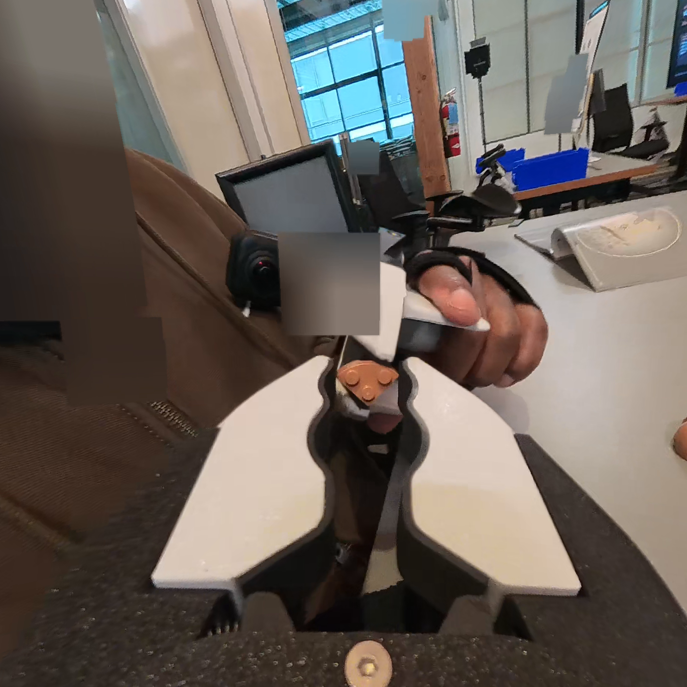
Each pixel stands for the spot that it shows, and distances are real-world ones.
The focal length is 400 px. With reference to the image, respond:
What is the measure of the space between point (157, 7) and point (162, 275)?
123.58 inches

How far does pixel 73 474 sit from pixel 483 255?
245 millimetres

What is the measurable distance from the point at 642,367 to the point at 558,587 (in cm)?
30.1

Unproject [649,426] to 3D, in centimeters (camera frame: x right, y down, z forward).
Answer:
(19.1, 5.2, 23.1)

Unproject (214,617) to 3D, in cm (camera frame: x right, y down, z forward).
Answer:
(-1.9, 4.1, 5.6)

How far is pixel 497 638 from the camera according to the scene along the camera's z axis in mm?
47

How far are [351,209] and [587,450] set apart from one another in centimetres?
78.7

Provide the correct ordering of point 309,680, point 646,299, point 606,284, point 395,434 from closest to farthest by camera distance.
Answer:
1. point 309,680
2. point 395,434
3. point 646,299
4. point 606,284

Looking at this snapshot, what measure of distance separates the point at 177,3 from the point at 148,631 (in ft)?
11.699

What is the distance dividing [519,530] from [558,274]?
0.512 meters

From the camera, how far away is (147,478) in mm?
175

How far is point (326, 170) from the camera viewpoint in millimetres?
890

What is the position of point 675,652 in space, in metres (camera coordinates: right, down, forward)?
(0.047, 0.043, 0.048)

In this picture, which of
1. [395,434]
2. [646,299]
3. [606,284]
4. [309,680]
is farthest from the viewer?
[606,284]

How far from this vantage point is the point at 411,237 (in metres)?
2.863

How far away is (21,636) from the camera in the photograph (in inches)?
4.82

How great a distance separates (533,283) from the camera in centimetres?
49.8

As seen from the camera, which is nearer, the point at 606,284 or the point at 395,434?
the point at 395,434

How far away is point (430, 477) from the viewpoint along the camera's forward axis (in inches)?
3.10

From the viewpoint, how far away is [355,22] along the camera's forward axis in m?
5.367

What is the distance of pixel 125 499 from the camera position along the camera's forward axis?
16.5 centimetres
